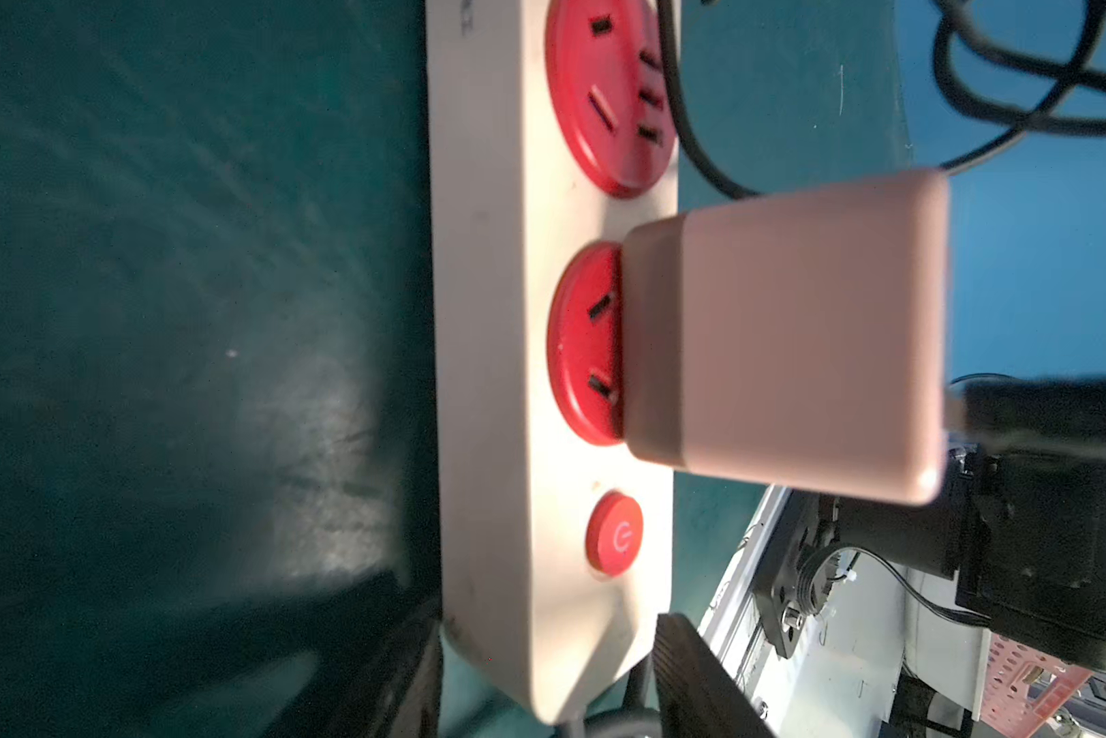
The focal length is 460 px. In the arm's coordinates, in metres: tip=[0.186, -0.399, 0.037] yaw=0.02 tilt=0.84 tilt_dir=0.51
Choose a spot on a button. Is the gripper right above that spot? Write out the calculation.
Button: at (615, 531)
Spot straight below the gripper: (550, 615)
Gap right in the picture ≈ 0.007 m
Gap up in the picture ≈ 0.018 m
Picture right, in the arm's axes = (cos(yaw), sin(yaw)) = (cos(0.02), sin(0.02)) = (1.000, 0.020)
Picture up, in the arm's axes = (-sin(yaw), cos(yaw)) = (-0.020, 1.000)
Move = gap right · picture right + gap up · picture up = 0.007 · (1.000, 0.020) + 0.018 · (-0.020, 1.000) = (0.007, 0.018) m
Target = tip + move = (0.186, -0.399) + (0.007, 0.018) = (0.193, -0.381) m
Length of the move = √(0.007² + 0.018²) = 0.019 m
Lined up (within 0.02 m)? 0.019 < 0.02, so yes
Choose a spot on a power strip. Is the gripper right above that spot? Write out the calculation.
Power strip: at (491, 344)
Spot straight below the gripper: (550, 615)
Gap right in the picture ≈ -0.012 m
Gap up in the picture ≈ 0.053 m
Picture right, in the arm's axes = (cos(yaw), sin(yaw)) = (cos(0.02), sin(0.02)) = (1.000, 0.020)
Picture up, in the arm's axes = (-sin(yaw), cos(yaw)) = (-0.020, 1.000)
Move = gap right · picture right + gap up · picture up = -0.012 · (1.000, 0.020) + 0.053 · (-0.020, 1.000) = (-0.013, 0.053) m
Target = tip + move = (0.186, -0.399) + (-0.013, 0.053) = (0.173, -0.346) m
Length of the move = √((-0.013)² + 0.053²) = 0.055 m
Lined up (within 0.02 m)? 0.055 ≥ 0.02, so no
